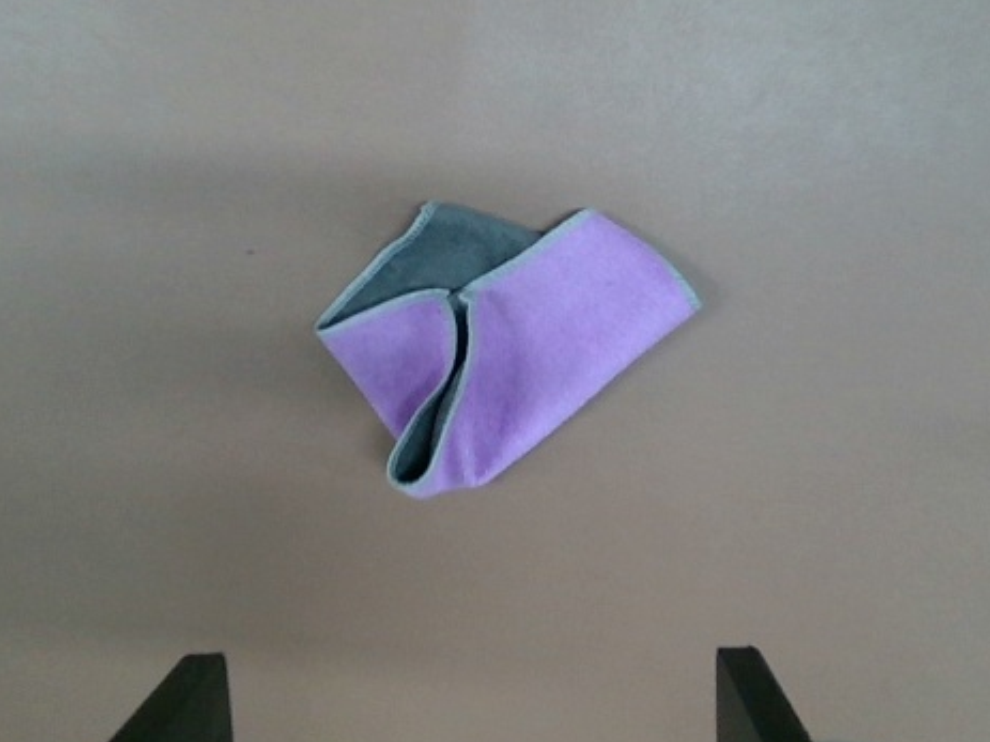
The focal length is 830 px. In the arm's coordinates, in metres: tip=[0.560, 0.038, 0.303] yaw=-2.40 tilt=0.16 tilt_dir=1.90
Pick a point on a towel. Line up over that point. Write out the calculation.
Towel: pixel (537, 351)
Spot straight below the gripper: (540, 326)
Offset right in the image: about -0.002 m
Offset up in the image: about -0.014 m
Image right, in the arm's axes = (cos(yaw), sin(yaw)) = (cos(-2.40), sin(-2.40)) = (-0.737, -0.675)
Image up, in the arm's axes = (-sin(yaw), cos(yaw)) = (0.675, -0.737)
Move = offset right * image right + offset up * image up = -0.002 * (-0.737, -0.675) + (-0.014) * (0.675, -0.737) = (-0.008, 0.012) m
New position = tip + move = (0.560, 0.038) + (-0.008, 0.012) = (0.552, 0.050) m
Distance to move = sqrt((-0.008)^2 + 0.012^2) = 0.014 m
Lined up before moving (within 0.02 m)? 0.014 < 0.02, so yes
